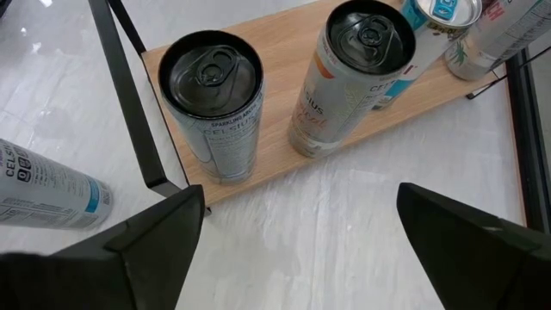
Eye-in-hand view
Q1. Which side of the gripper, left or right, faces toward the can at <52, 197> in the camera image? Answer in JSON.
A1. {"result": "left"}

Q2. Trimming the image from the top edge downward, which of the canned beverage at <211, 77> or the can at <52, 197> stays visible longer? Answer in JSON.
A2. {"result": "the can"}

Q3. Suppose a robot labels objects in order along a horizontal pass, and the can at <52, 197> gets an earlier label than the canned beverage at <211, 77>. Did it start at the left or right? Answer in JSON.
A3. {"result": "left"}

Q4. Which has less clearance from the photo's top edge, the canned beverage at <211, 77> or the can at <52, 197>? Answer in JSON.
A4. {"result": "the canned beverage"}

